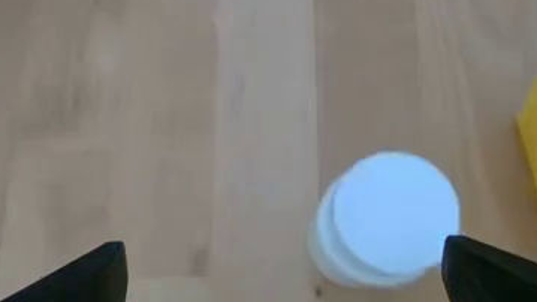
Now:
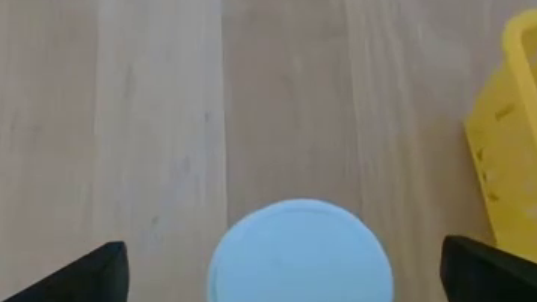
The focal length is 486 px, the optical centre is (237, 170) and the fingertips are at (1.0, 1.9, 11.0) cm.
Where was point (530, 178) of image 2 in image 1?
out of view
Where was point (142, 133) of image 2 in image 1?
[251, 128]
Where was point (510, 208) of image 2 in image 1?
out of view
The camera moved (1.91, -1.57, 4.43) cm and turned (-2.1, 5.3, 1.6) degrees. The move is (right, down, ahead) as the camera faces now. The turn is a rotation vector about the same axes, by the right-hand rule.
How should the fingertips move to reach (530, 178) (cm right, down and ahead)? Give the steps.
In image 1: out of view, so can't triangulate
Estimated depth ≈ 12.6 cm
Right of the camera = (x − centre x) × depth / focal length = (530 − 237) × 12.6 / 486 = 7.6 cm
Down from the camera = (y − centre y) × depth / focal length = (178 − 170) × 12.6 / 486 = 0.2 cm
Offset = (right, down, depth) − fingertips = (7.6, 0.2, 12.6) − (1.0, 1.9, 11.0) = (6.6, -1.7, 1.6) cm
Would the fingertips close on that exact spot? no
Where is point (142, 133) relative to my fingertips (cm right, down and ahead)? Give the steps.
In image 1: (251, 128)
Lens distortion: small
Corrected for the turn = (251, 128) rotated by (2.1, -5.3, -1.6) degrees = (205, 110)
Shift in x = 205 − 142 = 63 px
Pixels from centre = 205 − 237 = -32 px
Depth = (focal length × move right − pixels from centre × move ahead) / shift = (486 × 1.91 − (-32) × 4.43) / 63 = (928.26 − (-141.76)) / 63 = 1070.02 / 63 = 17.0 cm
Right of the camera = (x − centre x) × depth / focal length = (142 − 237) × 17.0 / 486 = -3.3 cm
Down from the camera = (y − centre y) × depth / focal length = (133 − 170) × 17.0 / 486 = -1.3 cm
Offset = (right, down, depth) − fingertips = (-3.3, -1.3, 17.0) − (1.0, 1.9, 11.0) = (-4.3, -3.2, 6.0) cm
Would the fingertips close on that exact spot? no
